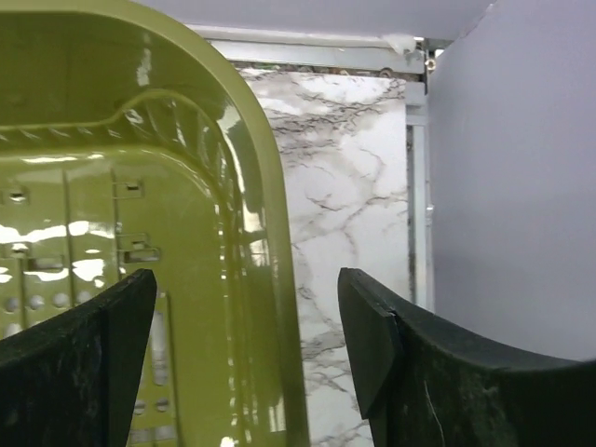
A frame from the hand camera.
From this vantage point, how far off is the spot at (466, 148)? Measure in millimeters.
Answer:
Seen from the camera, the spot at (466, 148) lies at a depth of 332 millimeters.
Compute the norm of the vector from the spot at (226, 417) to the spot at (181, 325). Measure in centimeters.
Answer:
Taking depth into account, the spot at (226, 417) and the spot at (181, 325) are 7.1 centimeters apart.
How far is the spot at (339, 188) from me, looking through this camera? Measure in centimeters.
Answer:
The spot at (339, 188) has a depth from the camera of 32.7 centimeters.
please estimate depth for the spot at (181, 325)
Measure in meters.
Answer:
The estimated depth of the spot at (181, 325) from the camera is 0.274 meters.
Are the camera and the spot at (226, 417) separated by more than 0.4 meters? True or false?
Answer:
false
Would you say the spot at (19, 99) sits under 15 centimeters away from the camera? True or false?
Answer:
false
